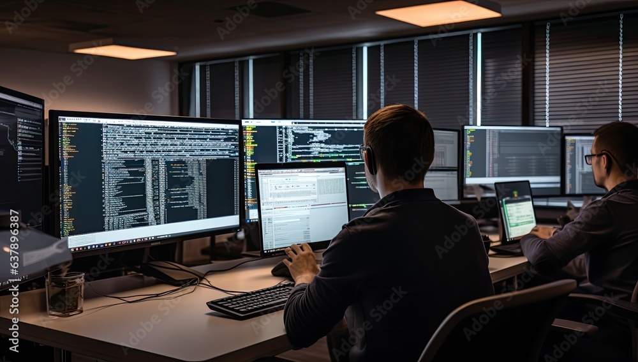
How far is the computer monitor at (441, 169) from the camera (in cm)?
302.1
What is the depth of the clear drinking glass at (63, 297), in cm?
152.1
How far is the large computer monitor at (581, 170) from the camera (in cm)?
357.6
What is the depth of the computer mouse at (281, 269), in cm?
205.1
